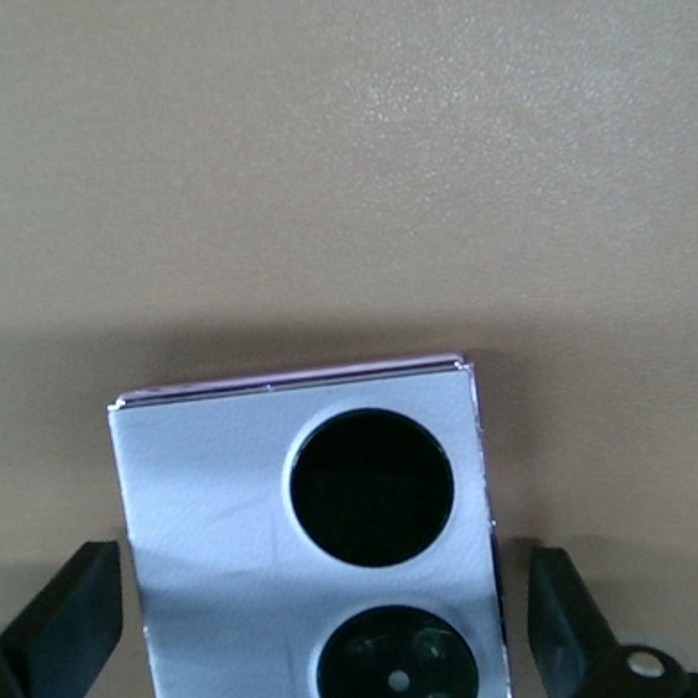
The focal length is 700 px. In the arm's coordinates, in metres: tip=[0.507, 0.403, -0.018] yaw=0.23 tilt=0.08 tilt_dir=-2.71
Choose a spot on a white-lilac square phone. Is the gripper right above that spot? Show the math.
White-lilac square phone: pixel (303, 527)
Spot straight below the gripper: (327, 561)
Gap right in the picture ≈ 0.000 m
Gap up in the picture ≈ 0.024 m
Picture right, in the arm's axes = (cos(yaw), sin(yaw)) = (cos(0.23), sin(0.23)) = (0.974, 0.228)
Picture up, in the arm's axes = (-sin(yaw), cos(yaw)) = (-0.228, 0.974)
Move = gap right × picture right + gap up × picture up = 0.000 × (0.974, 0.228) + 0.024 × (-0.228, 0.974) = (-0.005, 0.023) m
Target = tip + move = (0.507, 0.403) + (-0.005, 0.023) = (0.502, 0.426) m
Length of the move = √((-0.005)² + 0.023²) = 0.024 m
Lined up (within 0.02 m)? 0.024 ≥ 0.02, so no
